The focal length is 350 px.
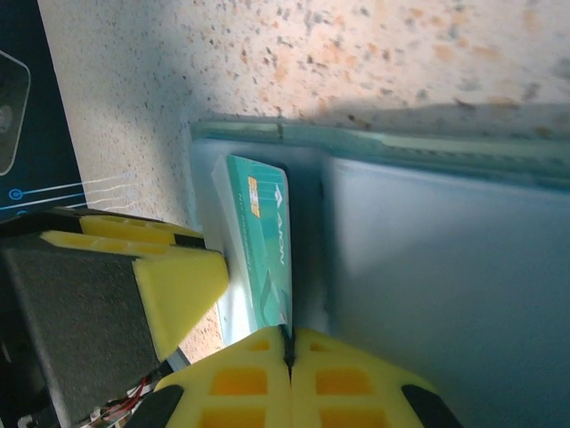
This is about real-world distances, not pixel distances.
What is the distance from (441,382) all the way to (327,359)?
0.025 meters

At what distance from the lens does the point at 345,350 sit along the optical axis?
0.249 ft

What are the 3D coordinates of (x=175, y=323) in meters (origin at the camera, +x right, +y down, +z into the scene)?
(-0.037, 0.035, 0.116)

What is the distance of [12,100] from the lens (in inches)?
5.21

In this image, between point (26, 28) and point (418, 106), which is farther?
point (26, 28)

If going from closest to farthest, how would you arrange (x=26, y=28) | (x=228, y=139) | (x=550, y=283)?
(x=550, y=283) → (x=228, y=139) → (x=26, y=28)

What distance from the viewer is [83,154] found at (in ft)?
1.486

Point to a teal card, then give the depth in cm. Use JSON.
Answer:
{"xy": [268, 235], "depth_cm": 10.6}

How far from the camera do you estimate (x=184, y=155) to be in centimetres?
17.6

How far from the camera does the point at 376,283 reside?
83 millimetres

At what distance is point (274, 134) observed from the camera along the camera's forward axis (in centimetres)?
11.2

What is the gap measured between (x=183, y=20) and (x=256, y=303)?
0.118 m

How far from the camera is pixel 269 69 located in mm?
106

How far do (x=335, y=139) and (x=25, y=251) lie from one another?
9.1 centimetres

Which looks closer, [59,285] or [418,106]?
[418,106]

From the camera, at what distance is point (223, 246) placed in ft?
0.460

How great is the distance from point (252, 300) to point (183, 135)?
9.1 cm

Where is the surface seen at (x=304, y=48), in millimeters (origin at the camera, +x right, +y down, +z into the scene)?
(5, -45, 92)
